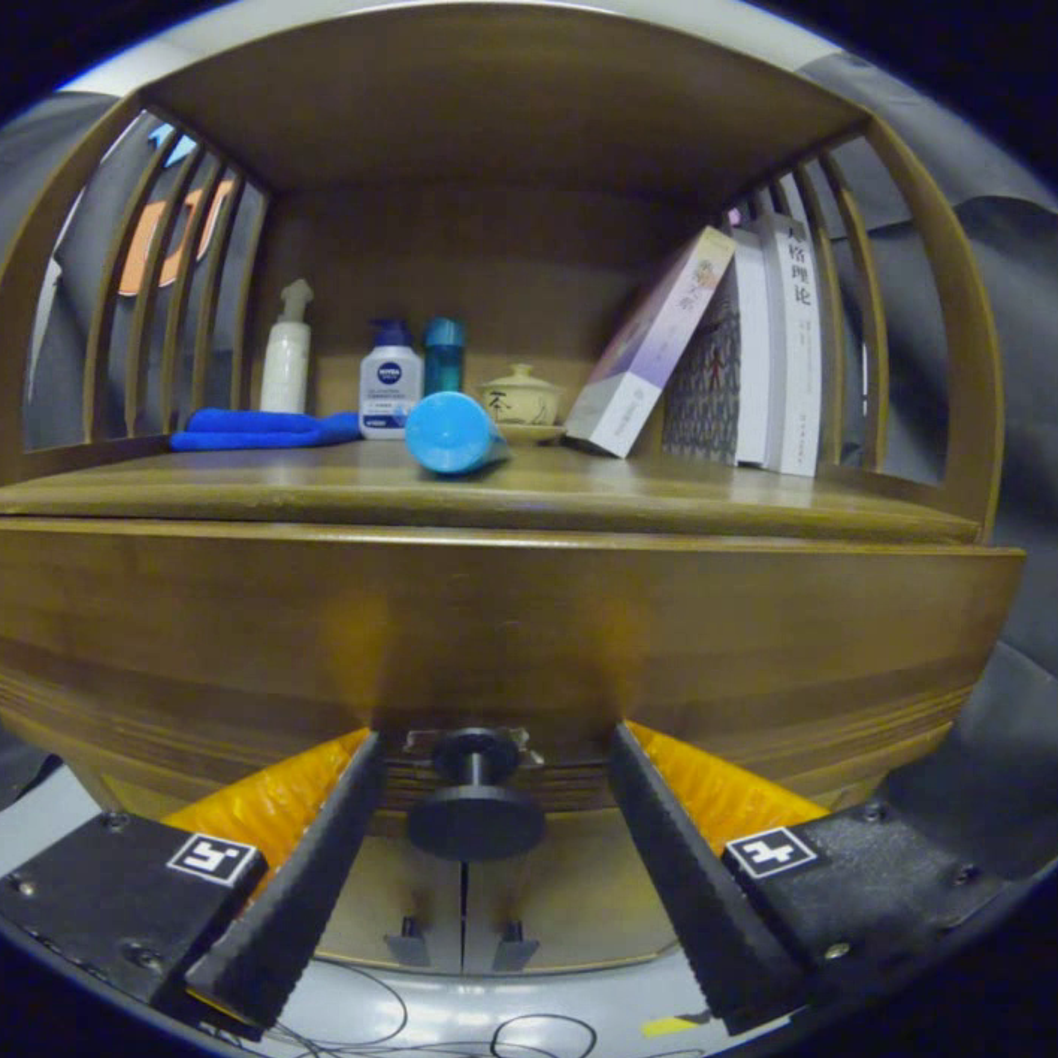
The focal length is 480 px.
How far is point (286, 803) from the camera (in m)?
0.092
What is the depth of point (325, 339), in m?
0.443
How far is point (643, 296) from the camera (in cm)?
38.9
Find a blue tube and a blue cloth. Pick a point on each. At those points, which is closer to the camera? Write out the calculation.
Blue tube: at (453, 435), depth ≈ 16.4 cm
Blue cloth: at (220, 431), depth ≈ 32.6 cm
Compare the depths: 16.4 < 32.6
Closer to the camera: blue tube
